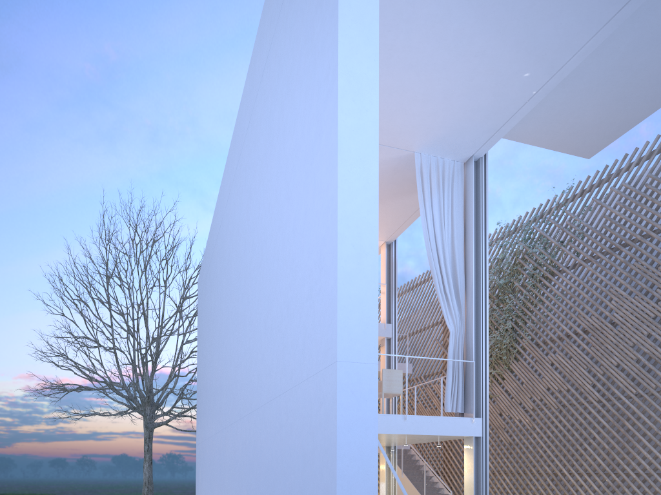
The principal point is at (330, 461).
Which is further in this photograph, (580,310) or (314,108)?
(580,310)

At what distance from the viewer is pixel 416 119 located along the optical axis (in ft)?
13.9

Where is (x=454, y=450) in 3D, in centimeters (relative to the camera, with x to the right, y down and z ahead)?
(181, -14, 773)

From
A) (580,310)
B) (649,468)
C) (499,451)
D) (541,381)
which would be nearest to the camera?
(649,468)

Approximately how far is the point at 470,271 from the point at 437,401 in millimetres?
3511

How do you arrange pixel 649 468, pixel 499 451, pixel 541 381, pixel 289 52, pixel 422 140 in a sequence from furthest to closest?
pixel 499 451
pixel 541 381
pixel 649 468
pixel 422 140
pixel 289 52

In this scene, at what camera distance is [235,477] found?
500 cm

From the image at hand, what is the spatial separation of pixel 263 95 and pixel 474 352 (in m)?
2.63

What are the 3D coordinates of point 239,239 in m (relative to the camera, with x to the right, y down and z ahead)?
(-0.84, -2.04, 4.89)

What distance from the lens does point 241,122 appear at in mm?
4861

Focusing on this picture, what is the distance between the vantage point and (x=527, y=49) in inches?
139

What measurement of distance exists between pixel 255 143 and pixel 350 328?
279cm

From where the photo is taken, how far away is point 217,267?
6627 millimetres

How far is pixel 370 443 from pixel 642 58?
12.8 feet

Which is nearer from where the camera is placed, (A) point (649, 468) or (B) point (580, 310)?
(A) point (649, 468)

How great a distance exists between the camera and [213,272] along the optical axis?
706 centimetres

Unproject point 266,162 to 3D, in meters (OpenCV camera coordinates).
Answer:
(-0.46, -2.12, 3.76)

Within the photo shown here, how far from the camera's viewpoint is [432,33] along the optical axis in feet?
11.2

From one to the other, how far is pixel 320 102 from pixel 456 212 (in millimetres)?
2601

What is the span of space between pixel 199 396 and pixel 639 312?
21.3 feet

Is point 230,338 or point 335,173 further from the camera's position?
point 230,338

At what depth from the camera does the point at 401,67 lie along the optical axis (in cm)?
371

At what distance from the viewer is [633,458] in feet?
17.3
